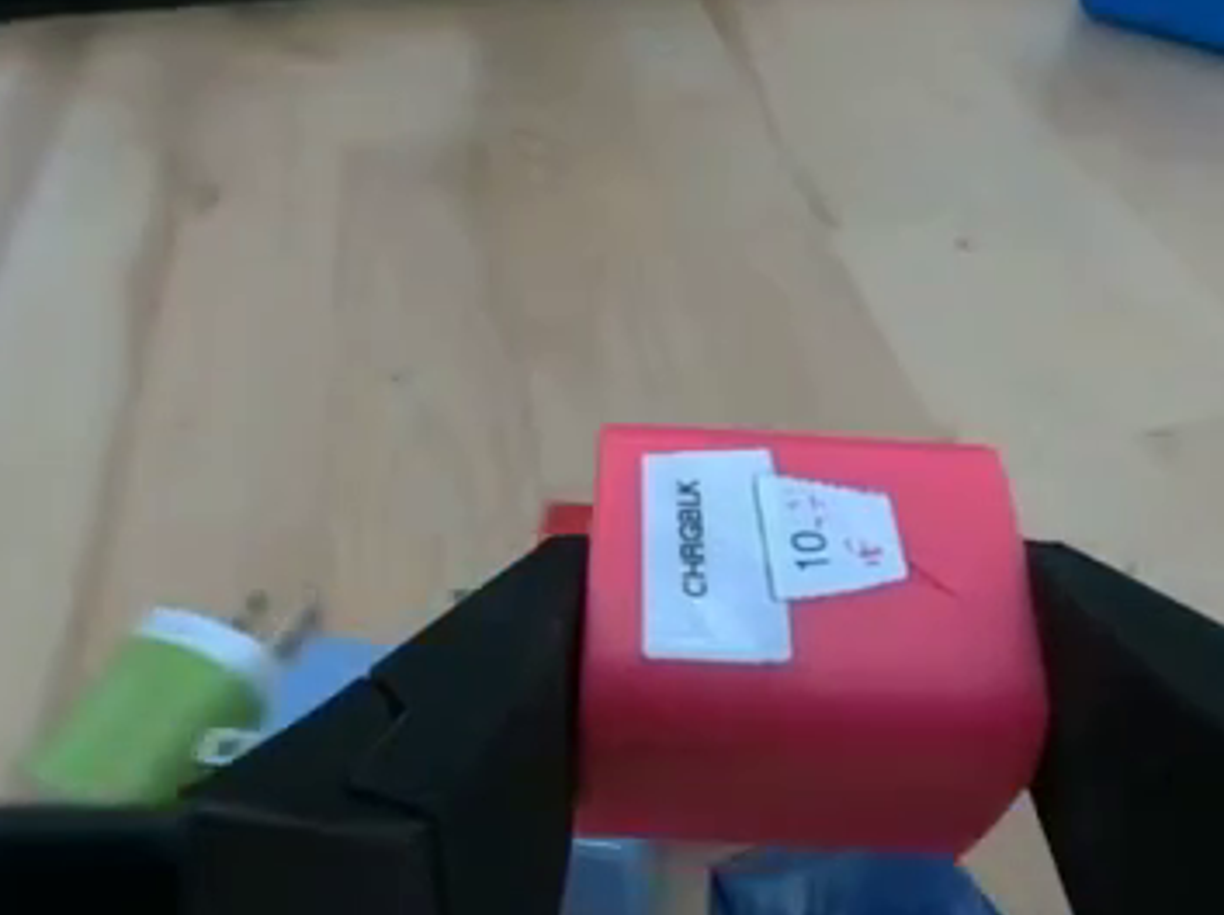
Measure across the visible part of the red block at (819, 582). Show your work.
Physical span ≈ 3.6 cm
Endpoints: (806, 842), (827, 437)
Span in pixels = sqrt((827 - 806)^2 + (842 - 437)^2) = 406 px
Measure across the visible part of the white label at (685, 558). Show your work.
Physical span ≈ 1.0 cm
Endpoints: (643, 558), (764, 558)
Span in pixels = 764 - 643 = 121 px
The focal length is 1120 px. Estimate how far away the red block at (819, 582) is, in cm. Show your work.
Distance = focal length * physical span / span in pixels = 1120 * 3.6 / 406 = 9.9 cm
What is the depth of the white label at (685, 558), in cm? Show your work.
Distance = focal length * physical span / span in pixels = 1120 * 1.0 / 121 = 9.3 cm
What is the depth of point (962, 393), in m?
0.277
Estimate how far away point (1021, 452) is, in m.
0.262
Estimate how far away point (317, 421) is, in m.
0.269
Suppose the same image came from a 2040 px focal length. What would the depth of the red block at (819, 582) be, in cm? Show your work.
Distance = focal length * physical span / span in pixels = 2040 * 3.6 / 406 = 18.1 cm
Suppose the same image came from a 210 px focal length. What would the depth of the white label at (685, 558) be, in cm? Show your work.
Distance = focal length * physical span / span in pixels = 210 * 1.0 / 121 = 1.7 cm
